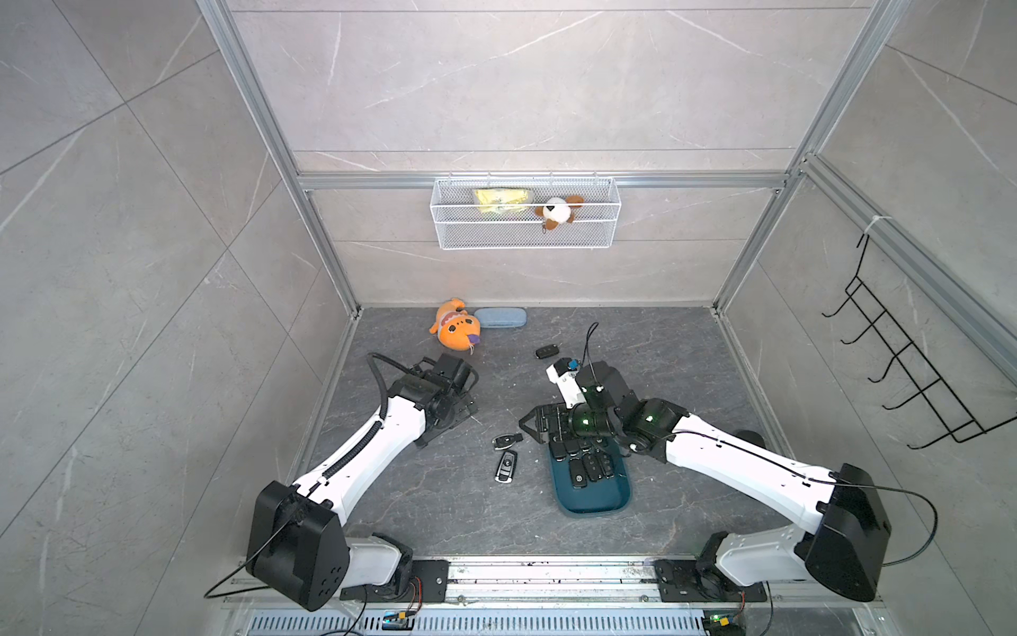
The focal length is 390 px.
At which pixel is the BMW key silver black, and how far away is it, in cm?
(507, 464), 88.6 cm
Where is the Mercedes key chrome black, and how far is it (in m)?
(504, 441), 0.928 m
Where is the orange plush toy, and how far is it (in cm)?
(457, 329), 106.2 cm
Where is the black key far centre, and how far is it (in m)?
(550, 350), 1.105 m
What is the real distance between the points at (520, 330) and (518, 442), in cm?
36.1
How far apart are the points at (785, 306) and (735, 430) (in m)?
0.350
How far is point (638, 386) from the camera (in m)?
1.046
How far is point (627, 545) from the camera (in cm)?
79.6
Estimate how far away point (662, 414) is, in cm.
56.5
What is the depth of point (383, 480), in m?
0.884
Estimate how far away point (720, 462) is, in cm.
49.3
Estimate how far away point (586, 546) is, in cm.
79.4
